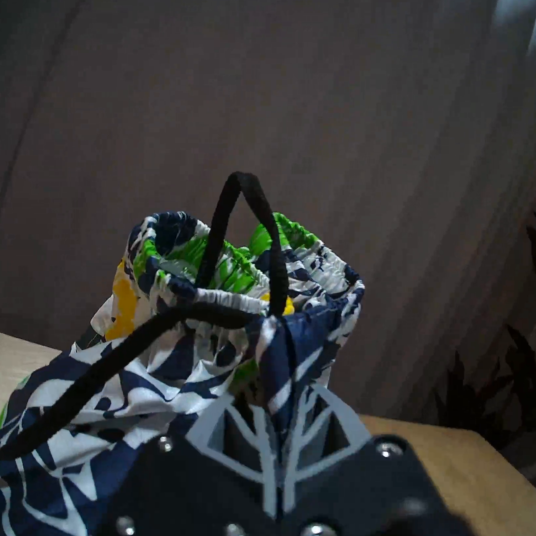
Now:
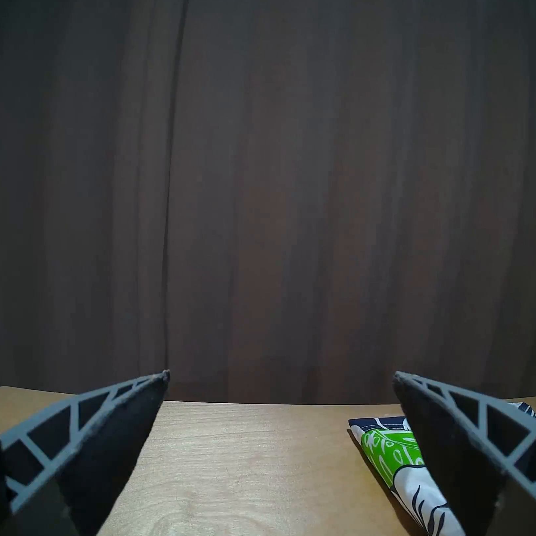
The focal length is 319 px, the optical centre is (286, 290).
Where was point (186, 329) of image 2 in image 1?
[12, 253]
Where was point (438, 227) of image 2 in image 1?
[309, 225]
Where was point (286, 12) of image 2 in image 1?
out of view
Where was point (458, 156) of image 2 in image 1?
[348, 162]
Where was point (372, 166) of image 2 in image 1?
[258, 141]
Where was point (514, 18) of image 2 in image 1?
[459, 49]
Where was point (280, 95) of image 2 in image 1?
[184, 36]
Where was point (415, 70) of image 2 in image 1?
[332, 62]
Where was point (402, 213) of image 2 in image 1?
[276, 200]
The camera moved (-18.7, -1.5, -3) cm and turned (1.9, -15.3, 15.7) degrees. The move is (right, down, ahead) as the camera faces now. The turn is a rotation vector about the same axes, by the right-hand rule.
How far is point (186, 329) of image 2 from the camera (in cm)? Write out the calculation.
In image 1: (12, 253)
Lens distortion: too large to triangulate
Estimated depth ≈ 88.2 cm
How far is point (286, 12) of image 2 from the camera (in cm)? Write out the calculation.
In image 1: out of view, so can't triangulate
Estimated depth ≈ 73.3 cm
